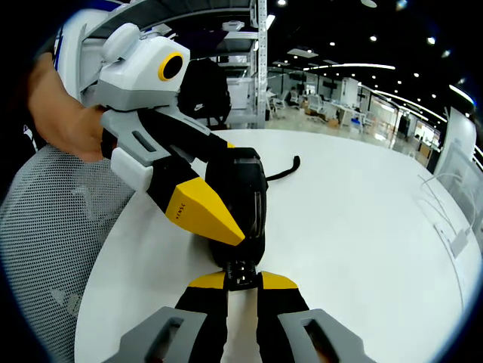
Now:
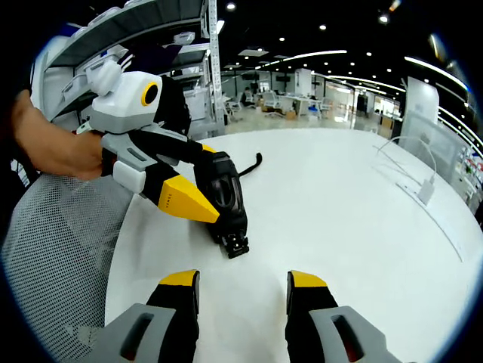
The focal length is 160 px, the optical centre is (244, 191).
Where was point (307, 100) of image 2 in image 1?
[351, 111]
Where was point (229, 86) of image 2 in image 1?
[275, 83]
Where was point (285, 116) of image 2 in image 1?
[327, 123]
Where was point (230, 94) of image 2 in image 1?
[276, 90]
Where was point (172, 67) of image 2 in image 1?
[218, 53]
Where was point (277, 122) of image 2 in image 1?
[318, 127]
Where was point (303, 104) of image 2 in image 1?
[346, 114]
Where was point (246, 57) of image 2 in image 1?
[295, 57]
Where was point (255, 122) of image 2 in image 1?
[296, 123]
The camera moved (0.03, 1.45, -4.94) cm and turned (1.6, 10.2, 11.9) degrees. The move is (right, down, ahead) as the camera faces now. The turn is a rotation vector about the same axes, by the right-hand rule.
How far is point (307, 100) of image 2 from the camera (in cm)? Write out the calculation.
Same point in image 1: (351, 111)
Lens distortion: too large to triangulate
Depth by eye ≈ 381.6 cm
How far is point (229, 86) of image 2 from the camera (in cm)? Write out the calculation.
Same point in image 1: (275, 83)
Lens distortion: too large to triangulate
Depth by eye ≈ 471.5 cm
